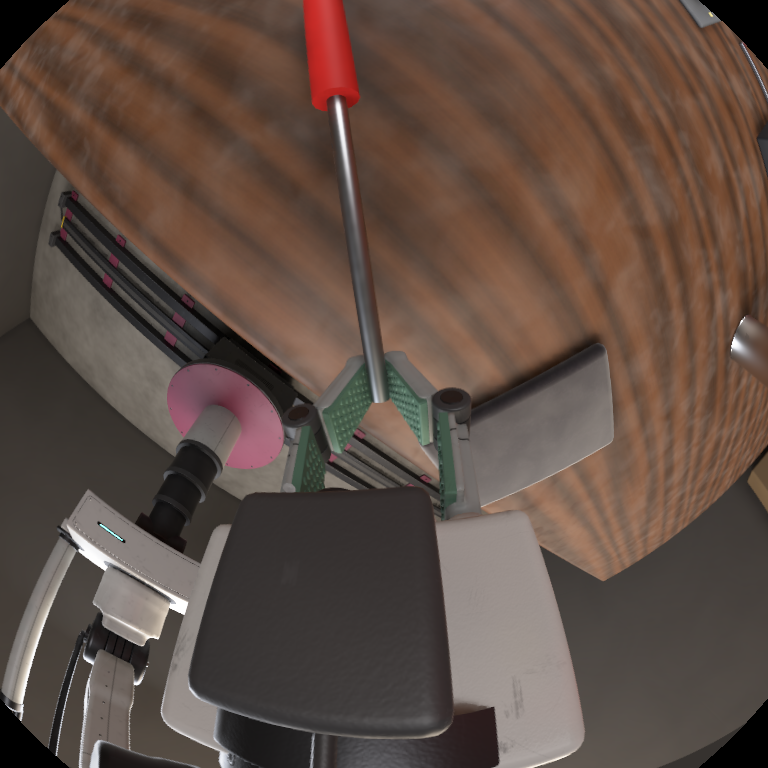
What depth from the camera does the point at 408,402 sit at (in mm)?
131

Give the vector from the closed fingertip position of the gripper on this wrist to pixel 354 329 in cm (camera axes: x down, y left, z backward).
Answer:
(-3.6, 1.8, -4.5)

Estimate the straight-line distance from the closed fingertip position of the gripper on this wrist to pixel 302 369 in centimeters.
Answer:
8.6

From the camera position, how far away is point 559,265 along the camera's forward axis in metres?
0.174

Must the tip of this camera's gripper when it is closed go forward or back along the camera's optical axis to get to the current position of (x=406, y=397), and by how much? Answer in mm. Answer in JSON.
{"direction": "back", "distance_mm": 27}

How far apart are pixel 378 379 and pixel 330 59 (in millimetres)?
169

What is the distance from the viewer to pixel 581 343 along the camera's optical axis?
20.6cm

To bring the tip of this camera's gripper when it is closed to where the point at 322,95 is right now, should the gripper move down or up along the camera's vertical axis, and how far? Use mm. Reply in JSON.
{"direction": "up", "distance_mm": 136}

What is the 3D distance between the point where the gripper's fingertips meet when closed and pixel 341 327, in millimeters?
64

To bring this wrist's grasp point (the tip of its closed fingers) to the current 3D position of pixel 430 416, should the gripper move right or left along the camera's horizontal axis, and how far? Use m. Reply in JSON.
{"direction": "right", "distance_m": 0.022}

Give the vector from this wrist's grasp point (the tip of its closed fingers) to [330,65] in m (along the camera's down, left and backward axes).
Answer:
(-0.151, 0.023, 0.076)

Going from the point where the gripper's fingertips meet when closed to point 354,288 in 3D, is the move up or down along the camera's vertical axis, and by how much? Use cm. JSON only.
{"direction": "up", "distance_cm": 4.2}

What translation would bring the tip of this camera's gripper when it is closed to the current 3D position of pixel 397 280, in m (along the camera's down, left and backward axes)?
(-0.065, -0.011, -0.027)

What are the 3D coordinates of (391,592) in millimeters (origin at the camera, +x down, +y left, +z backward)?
(24, -1, -28)

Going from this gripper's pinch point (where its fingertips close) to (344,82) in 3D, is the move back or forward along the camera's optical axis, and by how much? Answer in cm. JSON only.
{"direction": "back", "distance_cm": 7.0}

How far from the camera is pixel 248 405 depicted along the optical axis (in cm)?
88.8

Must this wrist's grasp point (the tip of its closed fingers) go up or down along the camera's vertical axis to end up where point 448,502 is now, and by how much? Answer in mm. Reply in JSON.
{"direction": "down", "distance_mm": 36}

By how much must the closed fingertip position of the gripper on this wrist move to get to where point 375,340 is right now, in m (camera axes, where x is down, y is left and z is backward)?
(-0.019, 0.001, 0.019)
